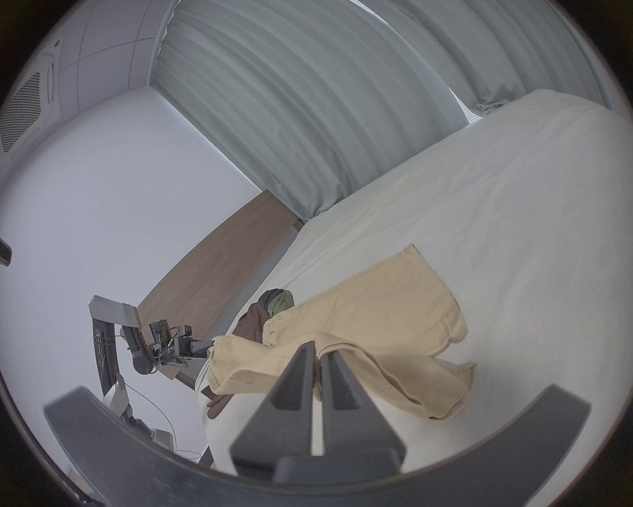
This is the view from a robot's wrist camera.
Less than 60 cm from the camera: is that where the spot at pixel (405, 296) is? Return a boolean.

true

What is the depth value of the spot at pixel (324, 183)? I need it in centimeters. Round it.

123 cm

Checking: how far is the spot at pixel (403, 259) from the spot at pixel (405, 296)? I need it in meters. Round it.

0.10 m

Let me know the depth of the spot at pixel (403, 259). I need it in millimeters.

343 mm

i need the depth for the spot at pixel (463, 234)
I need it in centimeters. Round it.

26 cm

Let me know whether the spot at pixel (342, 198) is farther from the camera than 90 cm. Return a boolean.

true

